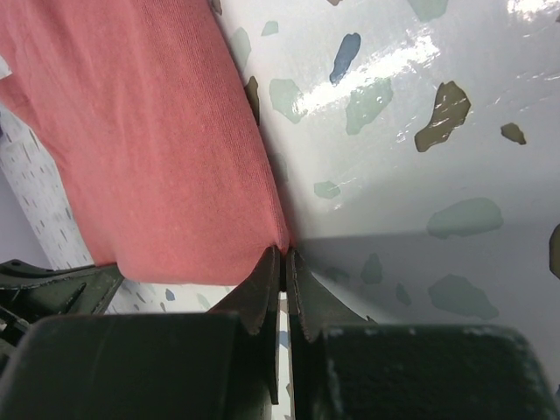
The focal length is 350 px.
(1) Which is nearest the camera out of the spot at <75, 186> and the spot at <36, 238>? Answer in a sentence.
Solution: Comparing the spot at <75, 186> and the spot at <36, 238>, the smaller distance from the camera belongs to the spot at <75, 186>.
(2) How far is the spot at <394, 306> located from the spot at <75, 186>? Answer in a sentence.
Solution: Between the spot at <394, 306> and the spot at <75, 186>, the distance is 0.276 m.
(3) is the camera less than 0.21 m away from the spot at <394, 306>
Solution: yes
